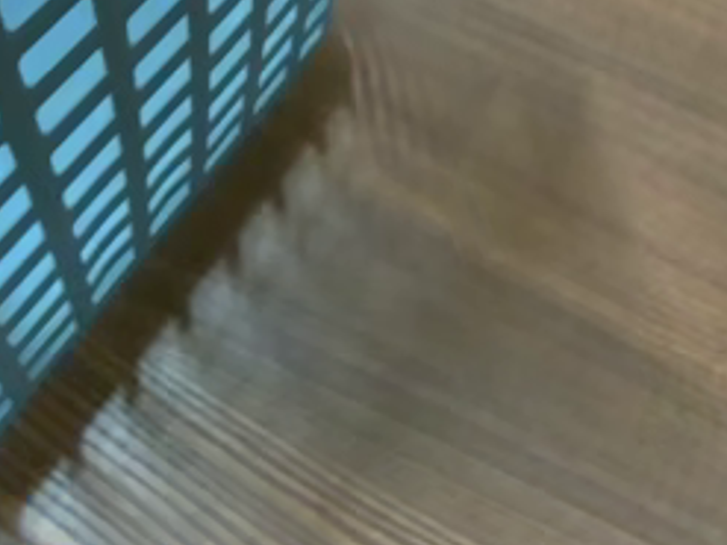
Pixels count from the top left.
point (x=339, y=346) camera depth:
43.7 cm
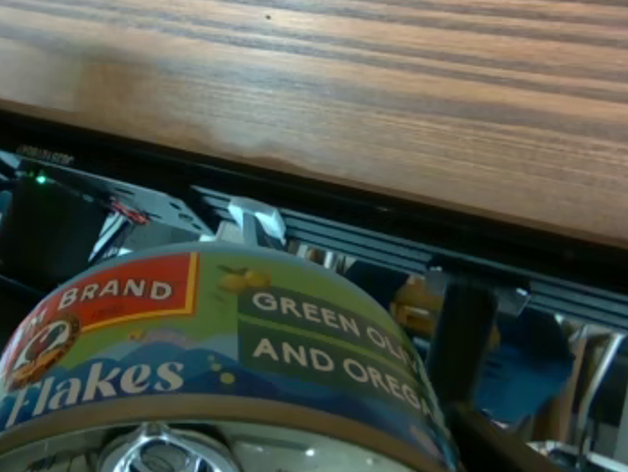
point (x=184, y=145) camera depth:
30.6 cm
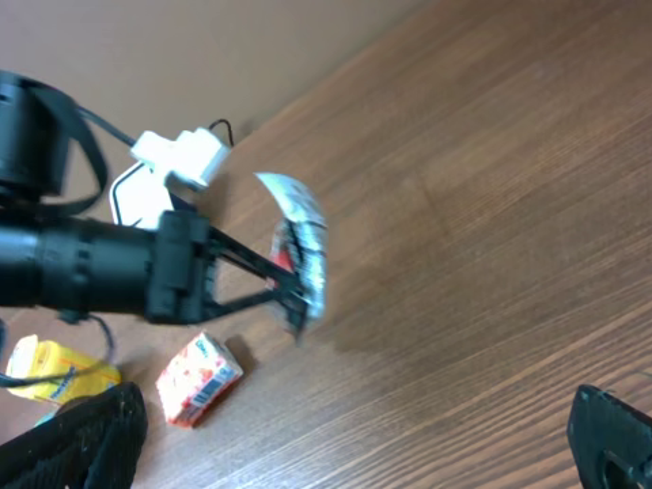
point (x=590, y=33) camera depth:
40.1 cm
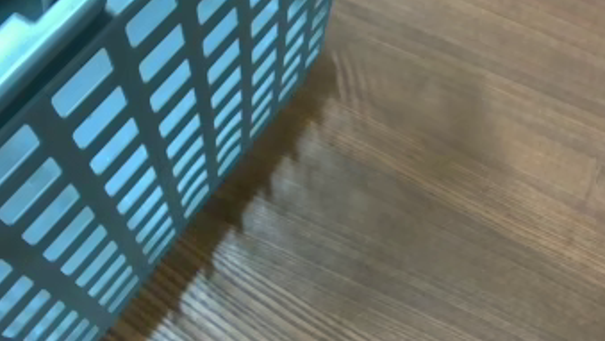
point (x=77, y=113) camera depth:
21.1 cm
